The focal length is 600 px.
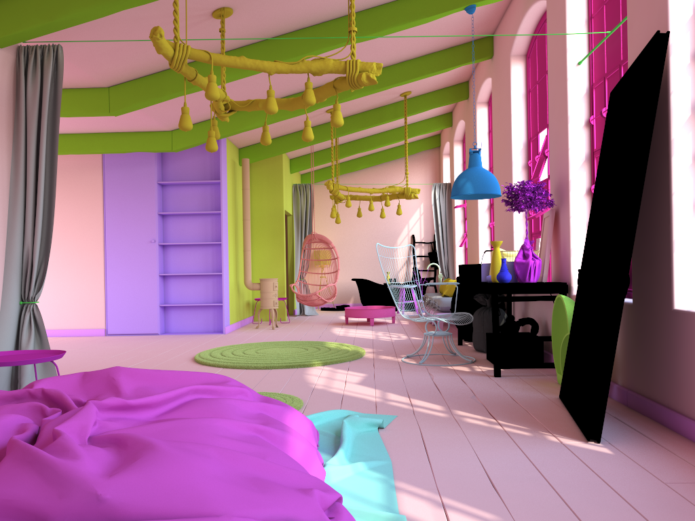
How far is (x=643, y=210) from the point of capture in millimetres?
3838

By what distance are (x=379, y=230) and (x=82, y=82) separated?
9.10 metres

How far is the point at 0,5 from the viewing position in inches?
170

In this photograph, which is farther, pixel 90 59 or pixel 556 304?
pixel 90 59

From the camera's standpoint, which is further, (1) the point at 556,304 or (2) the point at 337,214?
(2) the point at 337,214

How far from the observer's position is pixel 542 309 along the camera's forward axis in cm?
612

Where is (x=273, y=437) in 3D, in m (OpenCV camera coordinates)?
(-0.31, 0.71, 2.52)

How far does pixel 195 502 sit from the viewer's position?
1751mm

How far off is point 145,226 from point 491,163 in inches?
216

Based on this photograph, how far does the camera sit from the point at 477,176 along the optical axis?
609 cm

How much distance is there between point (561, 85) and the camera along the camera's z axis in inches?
213

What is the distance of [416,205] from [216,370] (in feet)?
31.0

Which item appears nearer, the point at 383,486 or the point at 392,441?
the point at 383,486

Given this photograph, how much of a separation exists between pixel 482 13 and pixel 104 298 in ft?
22.1

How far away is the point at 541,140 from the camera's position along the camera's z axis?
7302mm

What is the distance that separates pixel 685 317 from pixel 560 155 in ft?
8.17

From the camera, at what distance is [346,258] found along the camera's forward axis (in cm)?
1455

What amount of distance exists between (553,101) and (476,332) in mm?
2605

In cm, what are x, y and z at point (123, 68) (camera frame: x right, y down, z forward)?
(-224, -199, 603)

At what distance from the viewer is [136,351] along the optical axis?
7422 mm

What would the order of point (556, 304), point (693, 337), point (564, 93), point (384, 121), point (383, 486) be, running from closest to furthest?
point (383, 486) → point (693, 337) → point (556, 304) → point (564, 93) → point (384, 121)

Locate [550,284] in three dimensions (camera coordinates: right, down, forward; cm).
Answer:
(178, 15, 527)

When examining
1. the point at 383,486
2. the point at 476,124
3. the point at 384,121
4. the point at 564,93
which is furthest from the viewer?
the point at 384,121
